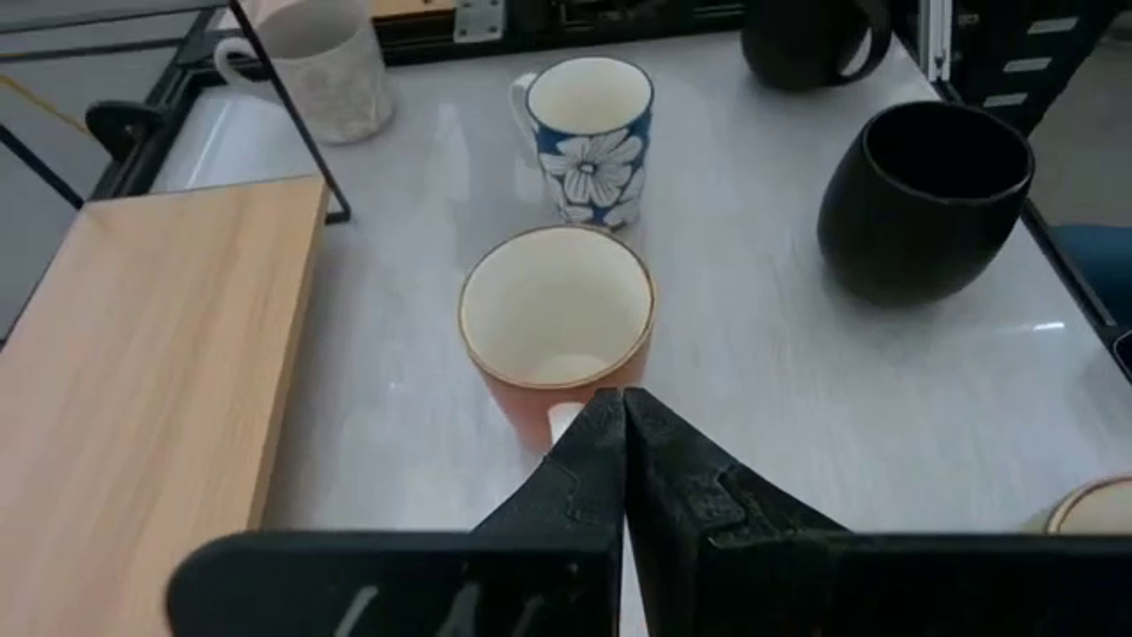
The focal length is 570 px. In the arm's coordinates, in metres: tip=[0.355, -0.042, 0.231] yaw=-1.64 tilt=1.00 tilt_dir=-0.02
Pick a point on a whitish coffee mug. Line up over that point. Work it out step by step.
Whitish coffee mug: pixel (579, 103)
Spot straight below the gripper: (624, 633)
Error right in the picture ≈ -0.014 m
Error up in the picture ≈ 0.293 m
Picture right, in the arm's axes = (cos(yaw), sin(yaw)) = (cos(-1.64), sin(-1.64)) = (-0.069, -0.998)
Picture up, in the arm's axes = (-sin(yaw), cos(yaw)) = (0.998, -0.069)
Move = error right * picture right + error up * picture up = -0.014 * (-0.069, -0.998) + 0.293 * (0.998, -0.069) = (0.293, -0.006) m
Goal = tip + move = (0.355, -0.042) + (0.293, -0.006) = (0.648, -0.048) m
Length of the move = sqrt(0.293^2 + (-0.006)^2) = 0.293 m
Already lined up (within 0.02 m)? 0.293 >= 0.02, so no
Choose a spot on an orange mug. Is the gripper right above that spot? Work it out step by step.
Orange mug: pixel (559, 291)
Spot straight below the gripper: (624, 633)
Error right in the picture ≈ -0.026 m
Error up in the picture ≈ 0.141 m
Picture right, in the arm's axes = (cos(yaw), sin(yaw)) = (cos(-1.64), sin(-1.64)) = (-0.069, -0.998)
Picture up, in the arm's axes = (-sin(yaw), cos(yaw)) = (0.998, -0.069)
Move = error right * picture right + error up * picture up = -0.026 * (-0.069, -0.998) + 0.141 * (0.998, -0.069) = (0.143, 0.016) m
Goal = tip + move = (0.355, -0.042) + (0.143, 0.016) = (0.498, -0.026) m
Length of the move = sqrt(0.143^2 + 0.016^2) = 0.144 m
Lined up (within 0.02 m)? 0.144 >= 0.02, so no
